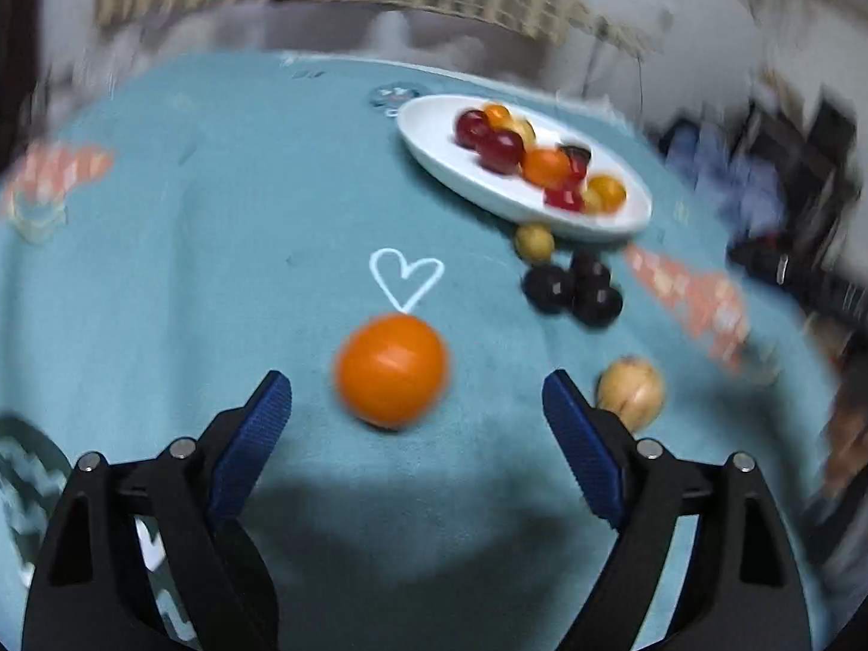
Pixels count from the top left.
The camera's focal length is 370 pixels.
### If this camera image were flipped horizontally twice, which side of the small yellow-green fruit at (534, 244) would the orange at (391, 370) be on: right or left?
Left.

### If the orange at (391, 370) were perfectly sharp in this shot, would any blur on the small yellow-green fruit at (534, 244) come from it being in front of the focus or behind the focus?
Behind the focus.

### If the aim is to nudge the small yellow-green fruit at (534, 244) so it ends up further from the orange at (391, 370), should the gripper contact the small yellow-green fruit at (534, 244) on its left or right side from the camera's perspective?
Left.

